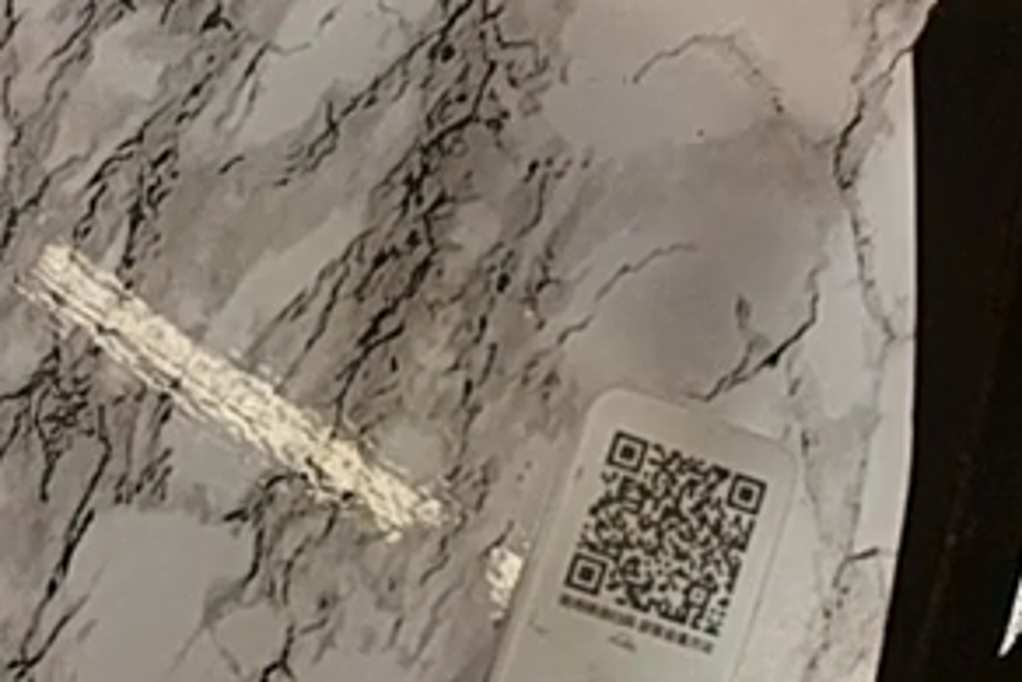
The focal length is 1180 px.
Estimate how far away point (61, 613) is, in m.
0.19
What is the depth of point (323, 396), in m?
0.20
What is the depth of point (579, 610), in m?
0.18
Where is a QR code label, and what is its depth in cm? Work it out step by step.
Position in the image: (670, 529)
Edges: (636, 627), (695, 455)
Span in the image = sqrt((695 - 636)^2 + (627 - 455)^2) = 182 px
Physical span: about 2.8 cm
Distance from the camera = focal length * physical span / span in the image = 1180 * 2.8 / 182 = 18.2 cm
